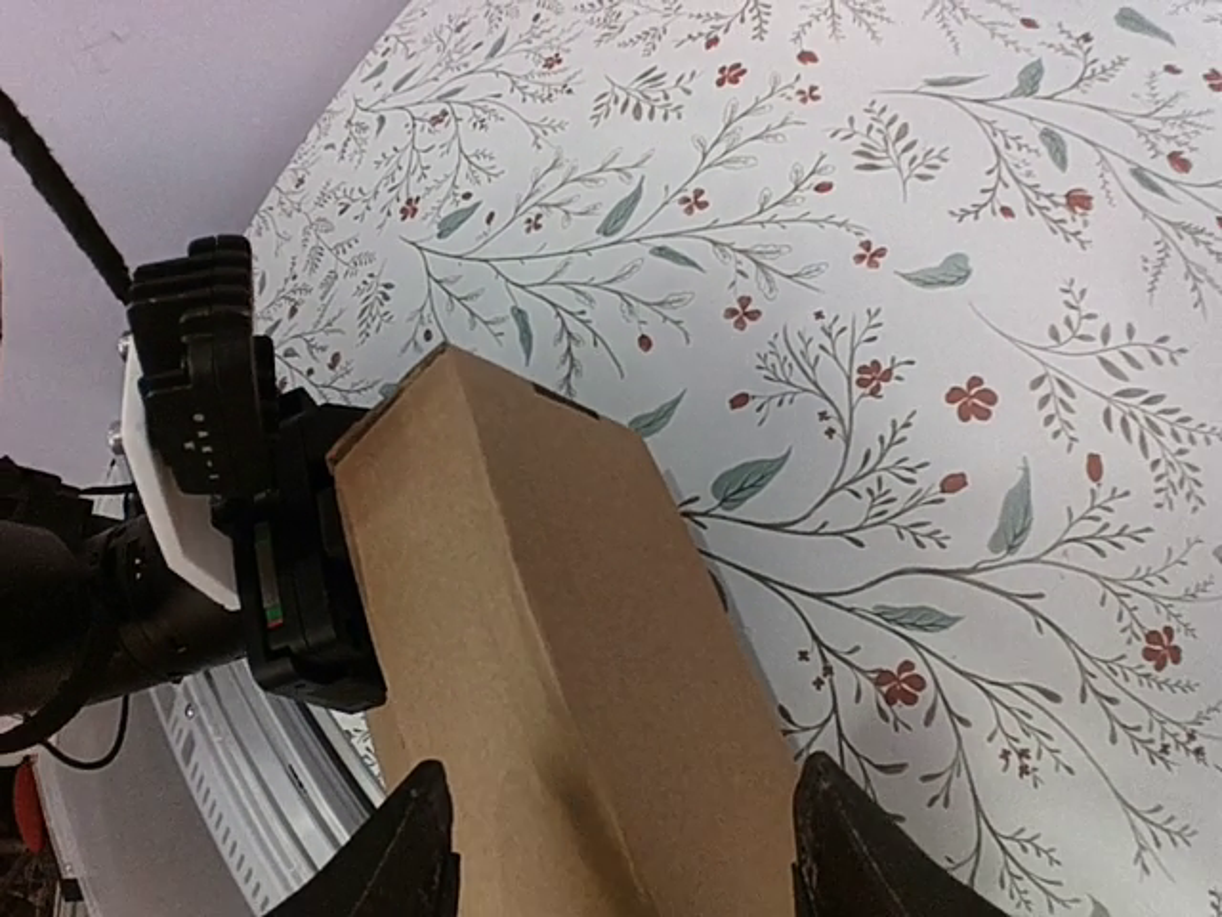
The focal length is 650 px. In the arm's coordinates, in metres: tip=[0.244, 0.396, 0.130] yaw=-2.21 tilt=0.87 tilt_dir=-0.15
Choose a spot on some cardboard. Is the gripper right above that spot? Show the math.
Cardboard: at (562, 658)
Where the gripper would land: (719, 751)
Gap right in the picture ≈ -0.016 m
Gap up in the picture ≈ 0.022 m
Picture right, in the arm's axes = (cos(yaw), sin(yaw)) = (cos(-2.21), sin(-2.21)) = (-0.597, -0.803)
Picture up, in the arm's axes = (-sin(yaw), cos(yaw)) = (0.803, -0.597)
Move = gap right * picture right + gap up * picture up = -0.016 * (-0.597, -0.803) + 0.022 * (0.803, -0.597) = (0.027, 0.000) m
Goal = tip + move = (0.244, 0.396) + (0.027, 0.000) = (0.271, 0.396) m
Length of the move = sqrt(0.027^2 + 0.000^2) = 0.027 m
Lined up (within 0.02 m)? 0.027 >= 0.02, so no
